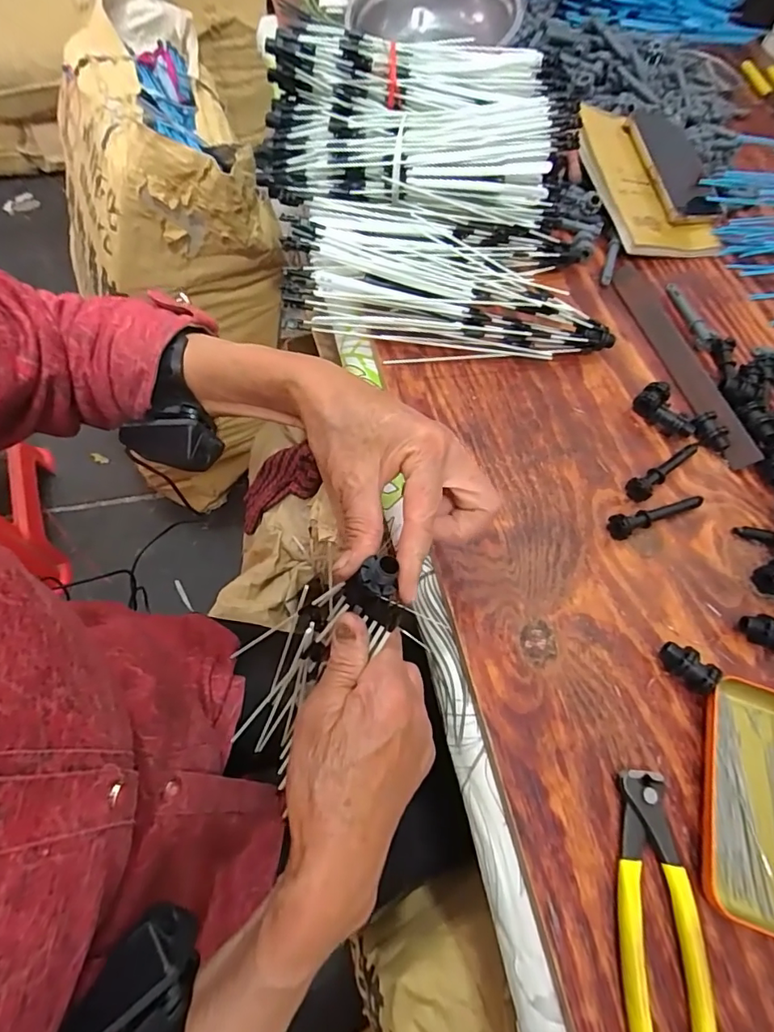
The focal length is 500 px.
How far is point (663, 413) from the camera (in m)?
0.462
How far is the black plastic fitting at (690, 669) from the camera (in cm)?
35.9
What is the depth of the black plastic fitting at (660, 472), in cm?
44.4
